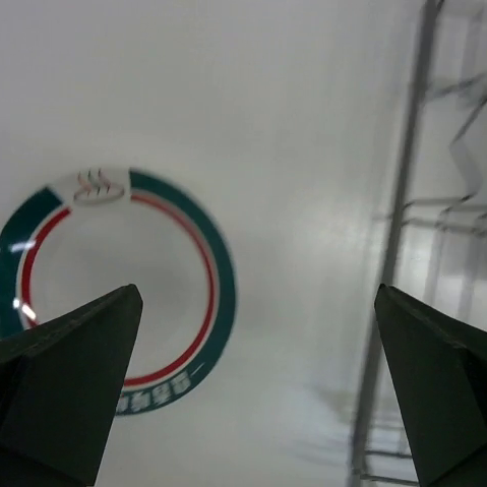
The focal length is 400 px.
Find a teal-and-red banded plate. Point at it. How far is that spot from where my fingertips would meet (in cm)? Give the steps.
Where the fingertips would meet: pixel (256, 294), depth ≈ 14.9 cm
Teal-and-red banded plate: pixel (102, 229), depth ≈ 33.0 cm
Ahead = object depth - fingertip depth = 33.0 - 14.9 = 18.1 cm
Right of the fingertips ≈ -13.7 cm
Down from the fingertips ≈ -3.1 cm
Distance = √(ahead² + right² + down²) = √(18.1² + (-13.7)² + (-3.1)²) = 22.9 cm
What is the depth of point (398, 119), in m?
0.331
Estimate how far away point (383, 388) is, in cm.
34.2
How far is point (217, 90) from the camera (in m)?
0.327
